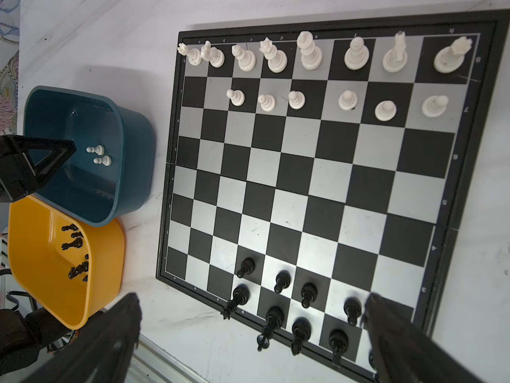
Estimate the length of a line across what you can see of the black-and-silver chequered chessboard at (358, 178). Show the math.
Actual size ~ 31.4 cm
Opposite edges: (170, 132), (463, 204)
Apparent size = sqrt((463 - 170)**2 + (204 - 132)**2) = 302 px
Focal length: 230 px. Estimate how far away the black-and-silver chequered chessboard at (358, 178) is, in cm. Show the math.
Distance from the camera = focal length * actual size / apparent size = 230 * 31.4 / 302 = 23.9 cm
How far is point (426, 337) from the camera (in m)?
0.068
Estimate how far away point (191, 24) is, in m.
0.312
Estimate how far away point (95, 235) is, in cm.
33.6
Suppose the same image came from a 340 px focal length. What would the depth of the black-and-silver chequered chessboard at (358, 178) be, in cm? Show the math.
Distance from the camera = focal length * actual size / apparent size = 340 * 31.4 / 302 = 35.4 cm
